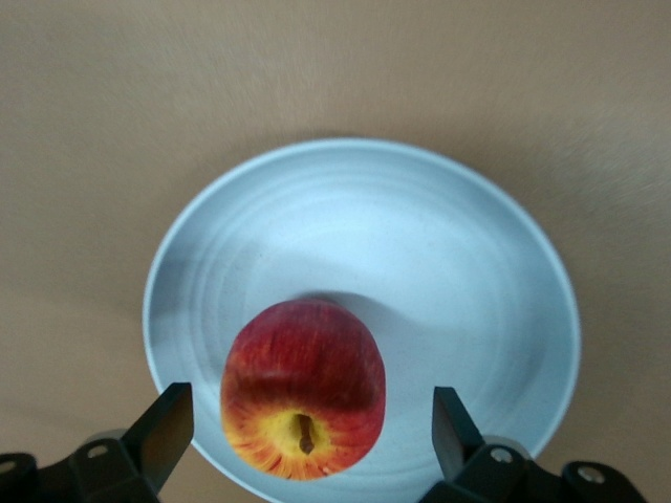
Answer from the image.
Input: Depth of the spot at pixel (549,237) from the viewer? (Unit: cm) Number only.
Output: 18.5
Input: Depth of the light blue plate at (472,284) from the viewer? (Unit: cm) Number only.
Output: 18.6
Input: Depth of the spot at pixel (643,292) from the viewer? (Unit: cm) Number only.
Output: 18.8
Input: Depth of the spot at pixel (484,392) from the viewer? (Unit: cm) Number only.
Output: 20.1
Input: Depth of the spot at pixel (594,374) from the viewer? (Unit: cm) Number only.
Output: 20.4
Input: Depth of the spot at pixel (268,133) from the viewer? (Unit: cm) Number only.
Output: 18.5
